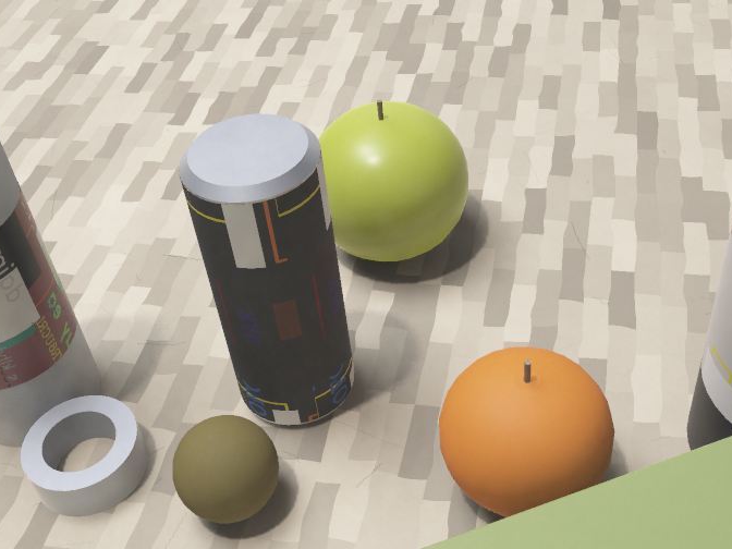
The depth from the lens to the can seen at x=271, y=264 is 349mm.
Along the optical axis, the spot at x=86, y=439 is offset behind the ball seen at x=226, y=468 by 65mm.
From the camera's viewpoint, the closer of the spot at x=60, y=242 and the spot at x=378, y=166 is the spot at x=378, y=166.
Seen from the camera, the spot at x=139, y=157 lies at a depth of 582mm.
